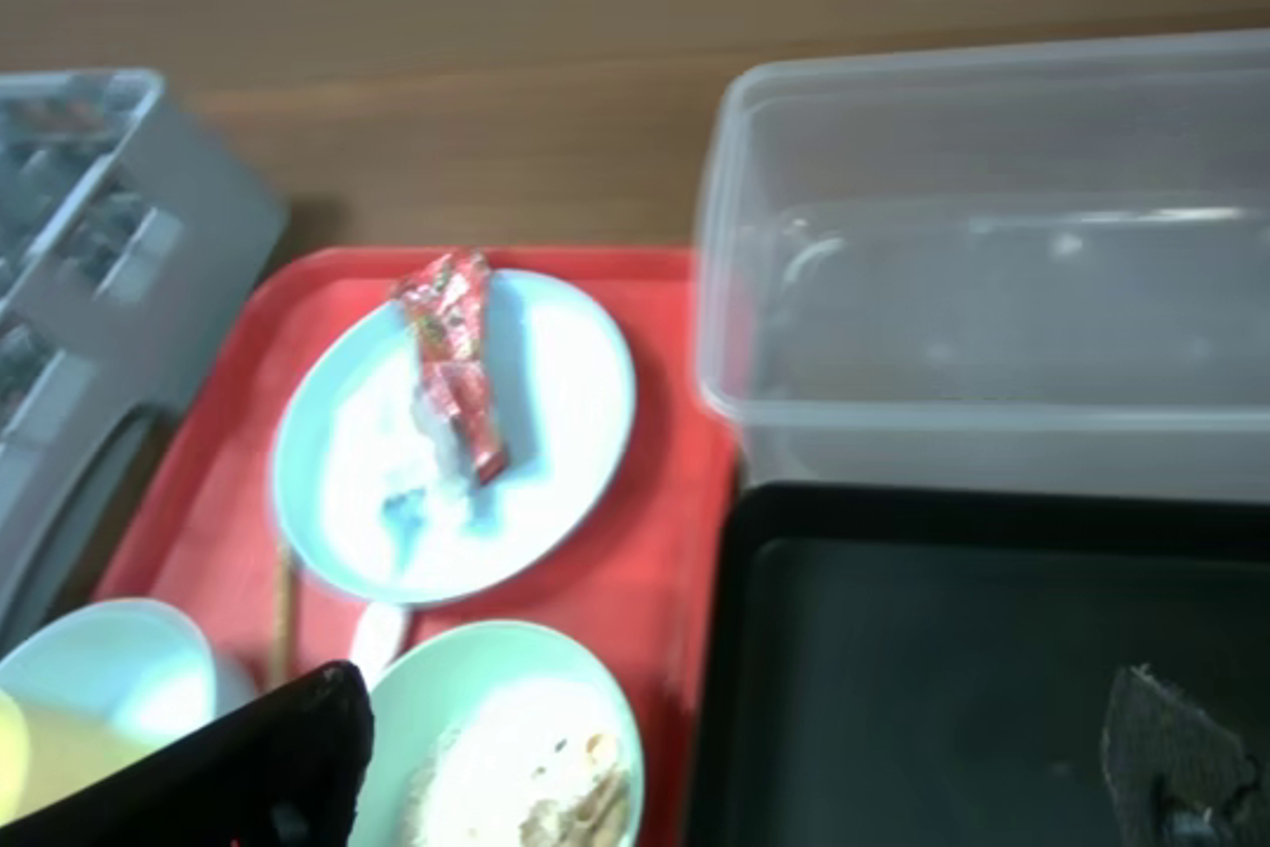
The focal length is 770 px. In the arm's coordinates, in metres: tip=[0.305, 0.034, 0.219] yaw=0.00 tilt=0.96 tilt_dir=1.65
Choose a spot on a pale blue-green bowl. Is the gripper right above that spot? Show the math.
Pale blue-green bowl: pixel (495, 655)
Where the gripper would land: (805, 810)
Error right in the image ≈ -0.119 m
Error up in the image ≈ 0.053 m
Image right, in the arm's axes = (cos(yaw), sin(yaw)) = (cos(0.00), sin(0.00)) = (1.000, 0.000)
Image up, in the arm's axes = (-sin(yaw), cos(yaw)) = (0.000, 1.000)
Move = error right × image right + error up × image up = -0.119 × (1.000, 0.000) + 0.053 × (0.000, 1.000) = (-0.119, 0.053) m
Target = tip + move = (0.305, 0.034) + (-0.119, 0.053) = (0.186, 0.087) m
Distance to move = √((-0.119)² + 0.053²) = 0.130 m
Lined up (within 0.02 m)? 0.130 ≥ 0.02, so no
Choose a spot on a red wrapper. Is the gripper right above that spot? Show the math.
Red wrapper: pixel (443, 292)
Where the gripper would land: (805, 810)
Error right in the image ≈ -0.182 m
Error up in the image ≈ 0.244 m
Image right, in the arm's axes = (cos(yaw), sin(yaw)) = (cos(0.00), sin(0.00)) = (1.000, 0.000)
Image up, in the arm's axes = (-sin(yaw), cos(yaw)) = (0.000, 1.000)
Move = error right × image right + error up × image up = -0.182 × (1.000, 0.000) + 0.244 × (0.000, 1.000) = (-0.182, 0.244) m
Target = tip + move = (0.305, 0.034) + (-0.182, 0.244) = (0.123, 0.278) m
Distance to move = √((-0.182)² + 0.244²) = 0.304 m
Lined up (within 0.02 m)? 0.304 ≥ 0.02, so no
